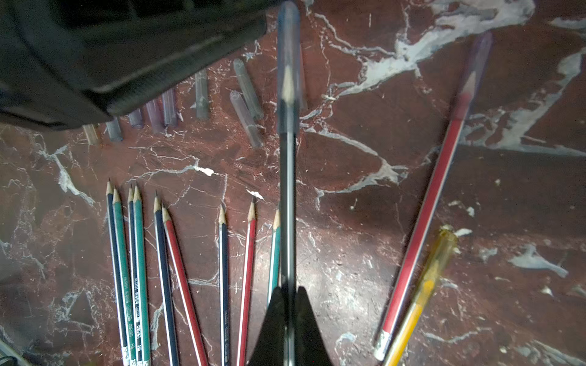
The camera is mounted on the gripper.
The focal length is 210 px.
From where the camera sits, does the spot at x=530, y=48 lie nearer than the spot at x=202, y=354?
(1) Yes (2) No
1
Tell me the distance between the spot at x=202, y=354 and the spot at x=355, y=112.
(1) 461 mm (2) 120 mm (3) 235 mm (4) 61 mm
3
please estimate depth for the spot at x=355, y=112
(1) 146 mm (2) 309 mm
1
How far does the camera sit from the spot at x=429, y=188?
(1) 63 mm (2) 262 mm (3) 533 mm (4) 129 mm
4
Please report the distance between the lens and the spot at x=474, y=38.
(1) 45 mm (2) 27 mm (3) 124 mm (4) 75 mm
3
